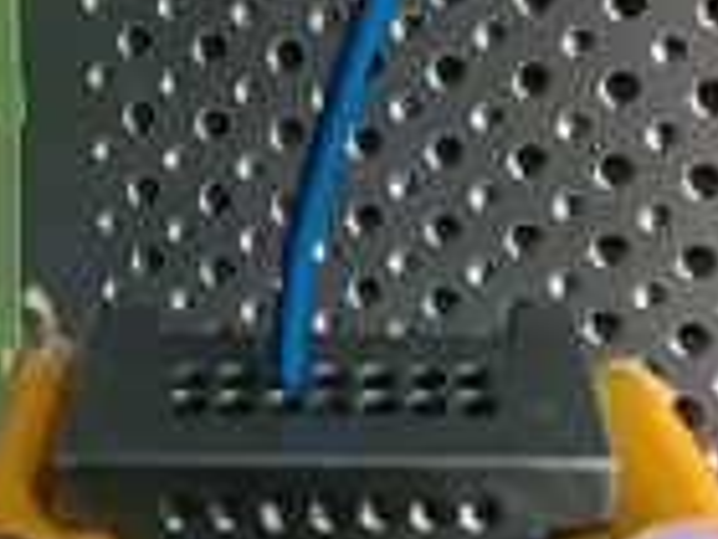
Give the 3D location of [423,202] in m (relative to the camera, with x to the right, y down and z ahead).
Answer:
(0.016, -0.016, 0.375)

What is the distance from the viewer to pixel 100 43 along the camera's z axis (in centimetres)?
38.4

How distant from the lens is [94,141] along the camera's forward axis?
15.61 inches

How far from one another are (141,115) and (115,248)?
0.125ft

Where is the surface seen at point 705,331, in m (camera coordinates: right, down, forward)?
(0.082, 0.014, 0.370)

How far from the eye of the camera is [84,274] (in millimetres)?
414

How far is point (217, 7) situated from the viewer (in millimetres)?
369

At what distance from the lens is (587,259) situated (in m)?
0.368

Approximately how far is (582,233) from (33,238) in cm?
14.9

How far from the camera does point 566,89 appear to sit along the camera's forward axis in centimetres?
35.2

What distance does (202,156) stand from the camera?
0.388m

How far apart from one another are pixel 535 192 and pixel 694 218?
1.45 inches

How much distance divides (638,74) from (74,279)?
163 mm

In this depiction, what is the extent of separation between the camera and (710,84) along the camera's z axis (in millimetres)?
344

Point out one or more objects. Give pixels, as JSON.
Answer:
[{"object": "connector", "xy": [330, 428]}]
